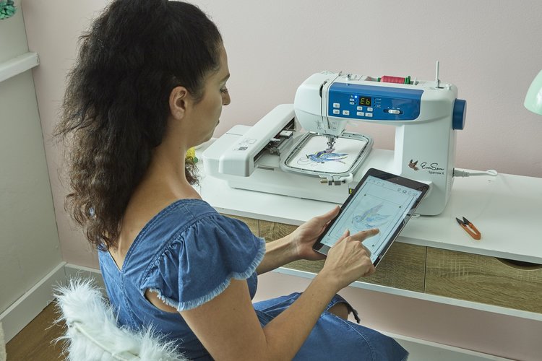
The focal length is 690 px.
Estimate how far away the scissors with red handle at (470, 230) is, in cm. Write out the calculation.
Endpoints: (456, 217), (479, 240)
Physical size ≈ 7.3 cm
Size in the image = √((479 − 456)² + (240 − 217)²) = 33 px
Depth = focal length × physical size / size in the image = 690 × 7.3 / 33 = 152.6 cm
